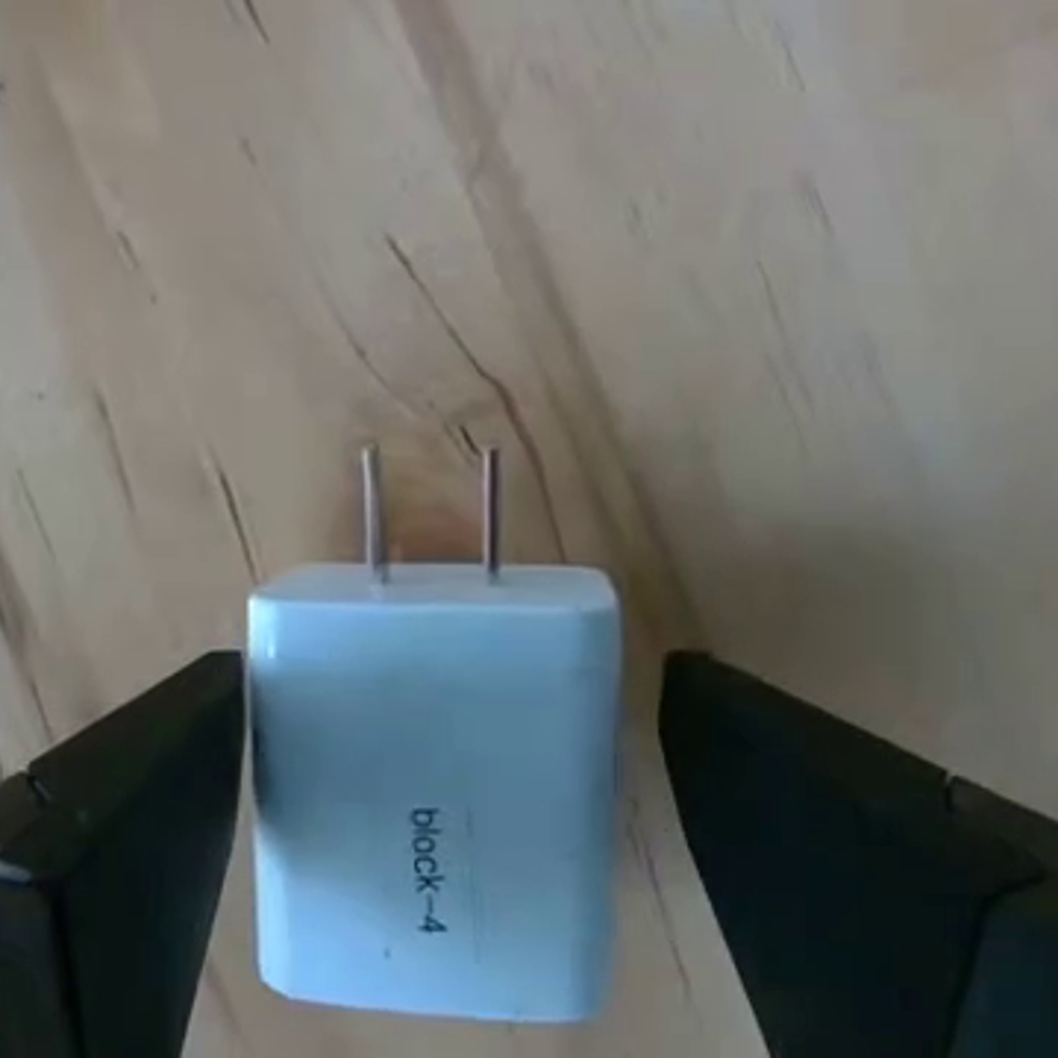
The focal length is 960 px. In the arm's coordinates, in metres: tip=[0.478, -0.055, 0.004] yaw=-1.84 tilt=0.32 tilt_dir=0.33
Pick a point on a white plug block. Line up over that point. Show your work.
White plug block: at (436, 792)
Where the gripper would land: (476, 702)
Error right in the picture ≈ -0.003 m
Error up in the picture ≈ -0.005 m
Picture right, in the arm's axes = (cos(yaw), sin(yaw)) = (cos(-1.84), sin(-1.84)) = (-0.266, -0.964)
Picture up, in the arm's axes = (-sin(yaw), cos(yaw)) = (0.964, -0.266)
Move = error right × picture right + error up × picture up = -0.003 × (-0.266, -0.964) + (-0.005) × (0.964, -0.266) = (-0.004, 0.004) m
Target = tip + move = (0.478, -0.055) + (-0.004, 0.004) = (0.474, -0.051) m
Distance to move = √((-0.004)² + 0.004²) = 0.006 m
Lined up to begin with (within 0.02 m)? 0.006 < 0.02, so yes
